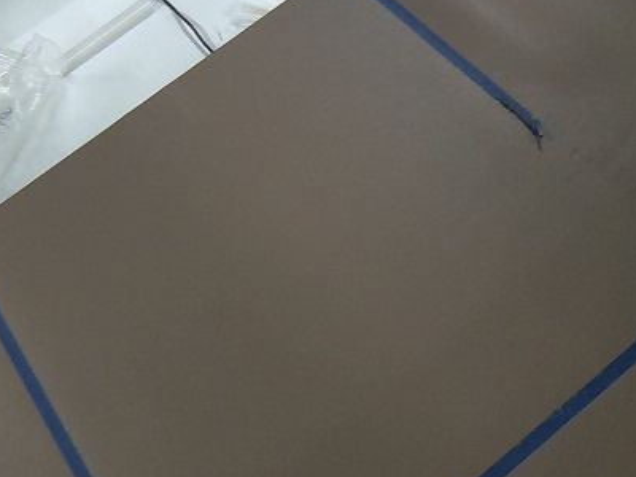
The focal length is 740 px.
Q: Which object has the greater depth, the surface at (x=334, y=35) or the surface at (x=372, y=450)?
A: The surface at (x=334, y=35).
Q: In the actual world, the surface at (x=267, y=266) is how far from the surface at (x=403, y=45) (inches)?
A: Approximately 8.5 inches.
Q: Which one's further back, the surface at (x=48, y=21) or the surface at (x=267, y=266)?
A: The surface at (x=48, y=21).
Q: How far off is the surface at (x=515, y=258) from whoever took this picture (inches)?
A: Approximately 20.1 inches.
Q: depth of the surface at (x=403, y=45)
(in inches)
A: Approximately 23.8 inches.
